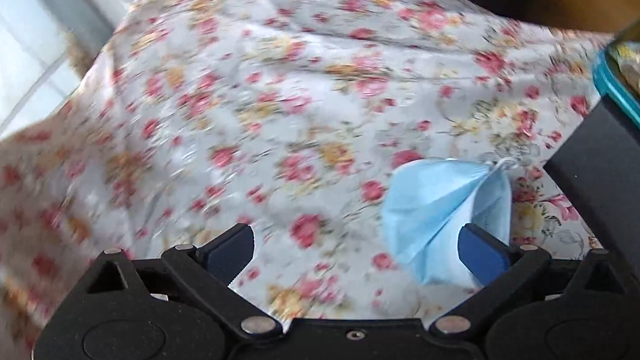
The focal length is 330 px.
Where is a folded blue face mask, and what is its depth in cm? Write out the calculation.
Pixel: (438, 211)
Edges: (440, 283), (450, 158)
Apparent span = √((450 − 440)² + (283 − 158)²) = 125 px
Real span ≈ 7.4 cm
Distance from the camera = focal length × real span ÷ apparent span = 330 × 7.4 ÷ 125 = 19.5 cm
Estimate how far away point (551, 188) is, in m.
0.202
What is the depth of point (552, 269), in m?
0.080
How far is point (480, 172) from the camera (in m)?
0.175
